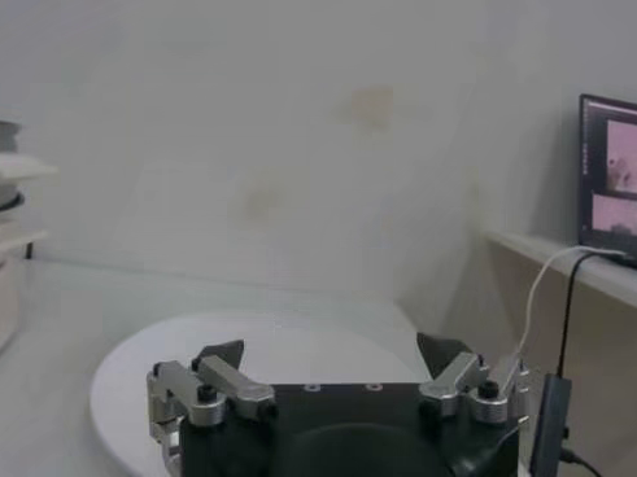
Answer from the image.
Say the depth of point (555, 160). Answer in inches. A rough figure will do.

Approximately 30 inches.

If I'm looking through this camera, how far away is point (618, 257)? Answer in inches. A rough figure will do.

Approximately 23 inches.

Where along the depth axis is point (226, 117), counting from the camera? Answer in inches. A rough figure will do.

Approximately 26 inches.

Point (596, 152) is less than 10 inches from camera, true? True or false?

False.

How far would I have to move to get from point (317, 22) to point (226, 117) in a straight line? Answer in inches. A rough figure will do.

Approximately 8 inches.

